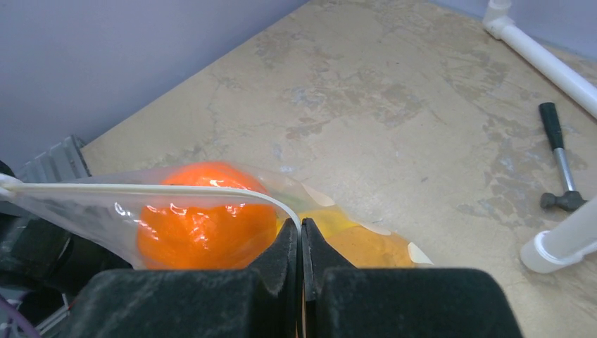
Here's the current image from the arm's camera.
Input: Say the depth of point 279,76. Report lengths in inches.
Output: 22.5 inches
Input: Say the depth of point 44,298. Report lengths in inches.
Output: 15.8 inches
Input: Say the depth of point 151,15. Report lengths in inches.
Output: 21.1 inches
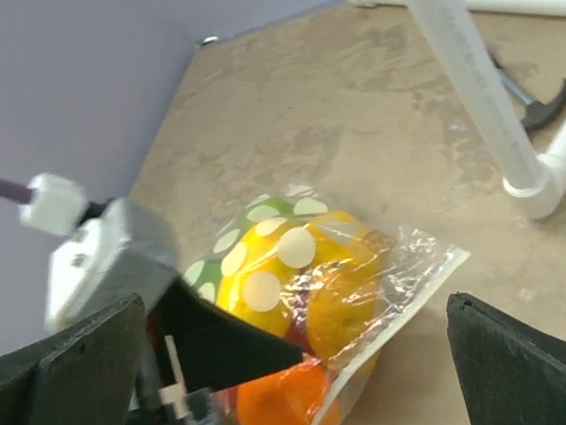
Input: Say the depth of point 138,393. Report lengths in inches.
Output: 7.8 inches
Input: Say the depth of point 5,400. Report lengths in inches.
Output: 3.2 inches
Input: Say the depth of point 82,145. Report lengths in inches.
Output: 32.0 inches
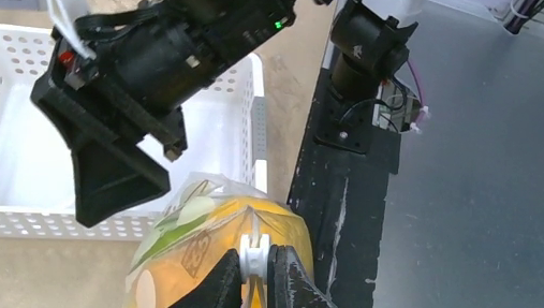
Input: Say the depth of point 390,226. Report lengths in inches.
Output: 20.7 inches
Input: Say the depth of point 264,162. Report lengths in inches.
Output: 17.8 inches
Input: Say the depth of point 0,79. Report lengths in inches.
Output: 20.4 inches
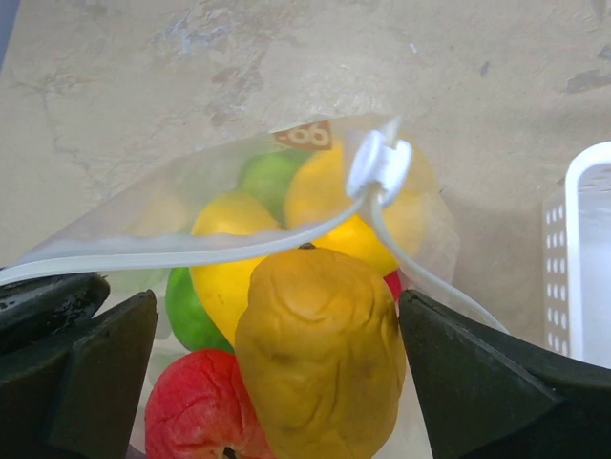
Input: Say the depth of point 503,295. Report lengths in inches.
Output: 11.3 inches
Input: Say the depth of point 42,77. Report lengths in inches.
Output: 16.3 inches
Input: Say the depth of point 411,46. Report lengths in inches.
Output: 12.5 inches
